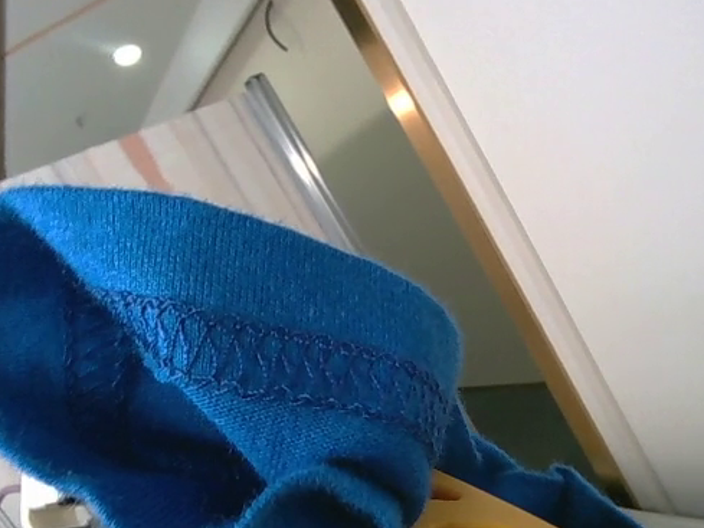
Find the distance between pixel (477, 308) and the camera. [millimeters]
3015 millimeters.

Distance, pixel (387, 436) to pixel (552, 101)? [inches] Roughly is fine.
29 inches.

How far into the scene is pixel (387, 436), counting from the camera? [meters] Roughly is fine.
0.06 meters.

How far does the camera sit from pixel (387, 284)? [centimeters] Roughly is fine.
7 centimeters.

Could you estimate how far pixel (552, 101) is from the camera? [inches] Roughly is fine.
28 inches.

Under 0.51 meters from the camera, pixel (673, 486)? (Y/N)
N.

